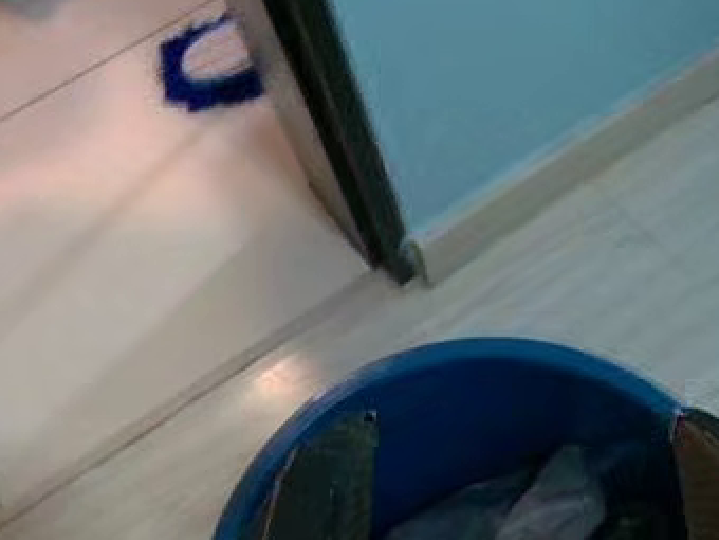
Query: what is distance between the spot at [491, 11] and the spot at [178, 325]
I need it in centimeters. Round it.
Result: 43 cm.
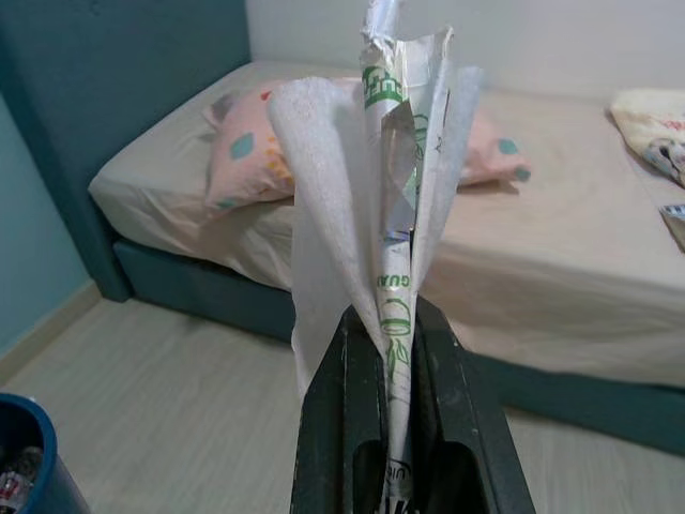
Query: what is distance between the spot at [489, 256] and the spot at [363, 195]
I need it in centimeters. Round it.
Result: 73 cm.
